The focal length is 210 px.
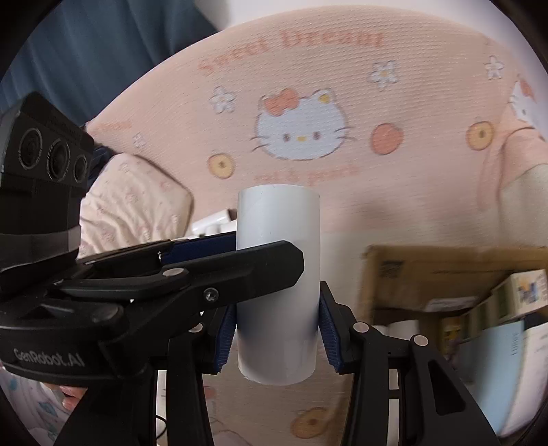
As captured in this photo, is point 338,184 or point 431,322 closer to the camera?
point 431,322

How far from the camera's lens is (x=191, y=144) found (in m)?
0.433

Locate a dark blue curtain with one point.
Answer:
(103, 51)

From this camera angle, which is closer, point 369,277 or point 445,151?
point 369,277

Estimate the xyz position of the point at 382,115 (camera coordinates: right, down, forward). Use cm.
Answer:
(19.1, -20.7, 30.0)

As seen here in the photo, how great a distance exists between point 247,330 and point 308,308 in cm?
3.0

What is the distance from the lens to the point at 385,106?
11.29 inches

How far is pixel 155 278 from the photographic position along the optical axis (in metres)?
0.047

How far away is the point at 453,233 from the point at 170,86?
67.1cm

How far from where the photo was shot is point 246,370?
3.59 inches

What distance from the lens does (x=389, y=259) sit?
0.554ft

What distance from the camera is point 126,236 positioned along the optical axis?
1.410 ft

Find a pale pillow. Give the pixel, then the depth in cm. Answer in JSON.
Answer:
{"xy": [137, 202], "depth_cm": 46.3}

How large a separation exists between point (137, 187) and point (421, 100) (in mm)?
670

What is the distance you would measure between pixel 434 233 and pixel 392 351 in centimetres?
38.7

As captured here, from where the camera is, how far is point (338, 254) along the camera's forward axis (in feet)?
1.252

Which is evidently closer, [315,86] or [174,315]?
[174,315]

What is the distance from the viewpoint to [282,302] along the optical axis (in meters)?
0.085

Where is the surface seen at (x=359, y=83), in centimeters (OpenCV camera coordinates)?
(14.3, -25.1, 27.3)
